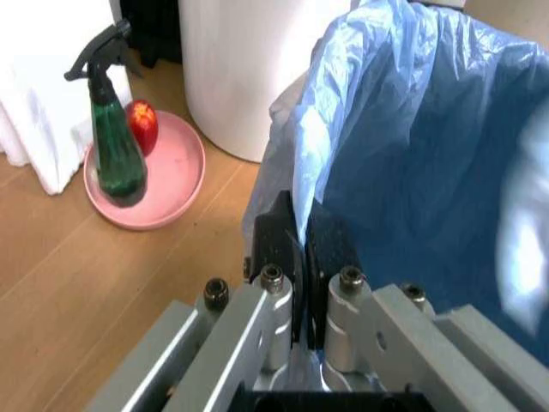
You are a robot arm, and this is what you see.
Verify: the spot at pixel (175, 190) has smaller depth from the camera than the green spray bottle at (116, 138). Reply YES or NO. NO.
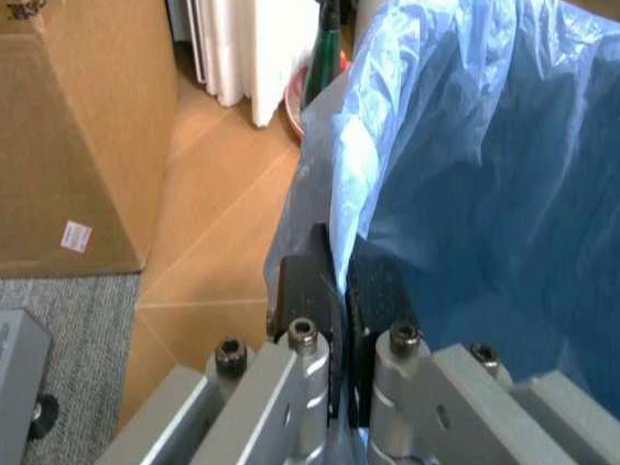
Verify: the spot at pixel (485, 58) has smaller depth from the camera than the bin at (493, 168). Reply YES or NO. YES.
